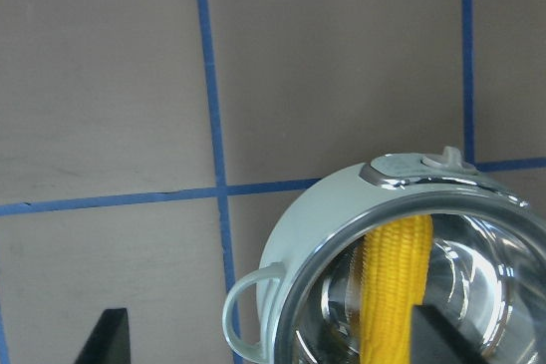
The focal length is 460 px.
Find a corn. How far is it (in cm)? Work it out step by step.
Pixel: (397, 249)
Opposite edges: (361, 300), (421, 303)
Apparent size = sqrt((421 - 361)**2 + (303 - 300)**2) = 60 px
Actual size ~ 4.8 cm
Depth = focal length * actual size / apparent size = 460 * 4.8 / 60 = 36.8 cm
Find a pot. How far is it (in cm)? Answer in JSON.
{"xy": [487, 266], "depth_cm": 39.2}
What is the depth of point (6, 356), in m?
0.47
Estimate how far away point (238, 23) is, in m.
0.42
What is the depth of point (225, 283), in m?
0.46
